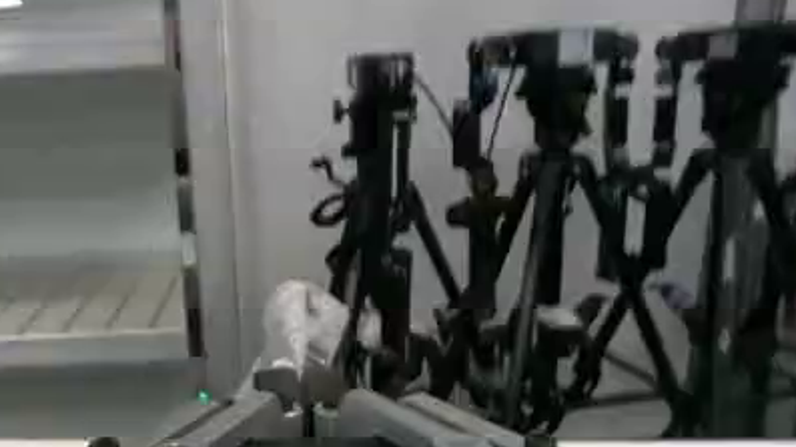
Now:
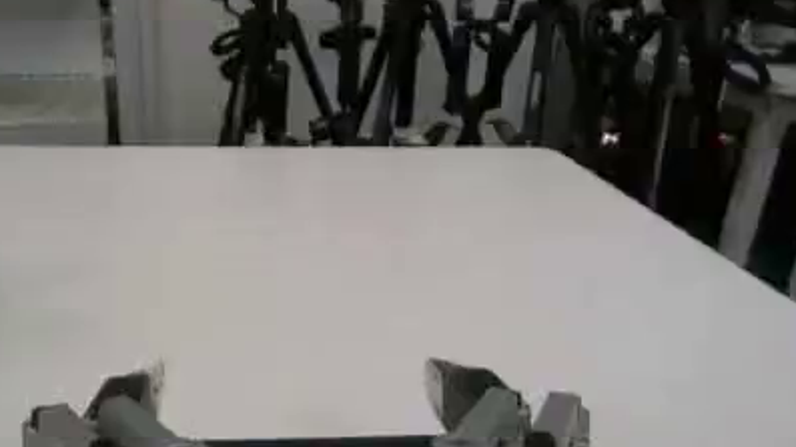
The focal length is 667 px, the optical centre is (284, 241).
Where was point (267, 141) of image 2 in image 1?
[386, 339]
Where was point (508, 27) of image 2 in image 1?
[671, 175]
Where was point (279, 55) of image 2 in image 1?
[399, 240]
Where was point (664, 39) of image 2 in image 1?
out of view
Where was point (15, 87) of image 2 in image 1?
[91, 271]
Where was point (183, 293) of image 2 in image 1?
out of view
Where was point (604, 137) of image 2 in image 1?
out of view
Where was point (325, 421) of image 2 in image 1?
out of view
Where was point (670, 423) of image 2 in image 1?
out of view
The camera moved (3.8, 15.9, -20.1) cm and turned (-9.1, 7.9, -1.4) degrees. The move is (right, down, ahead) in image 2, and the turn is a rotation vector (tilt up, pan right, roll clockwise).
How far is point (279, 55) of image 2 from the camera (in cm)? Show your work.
Match in image 1: (399, 240)
Lens distortion: small
Corrected for the turn = (399, 240) rotated by (9.1, -7.9, 1.4) degrees = (308, 135)
Disparity in y = 135 − 55 = 80 px
Pixels from centre = 135 − 241 = -106 px
Depth = (focal length × move down − pixels from centre × move ahead) ÷ disparity = (667 × 15.9 − (-106) × (-20.1)) ÷ 80 = (10605.3 − 2130.6) ÷ 80 = 8474.7 ÷ 80 = 105.9 cm
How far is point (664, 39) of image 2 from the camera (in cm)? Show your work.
Match in image 1: out of view, so can't triangulate
Estimated depth ≈ 124.1 cm
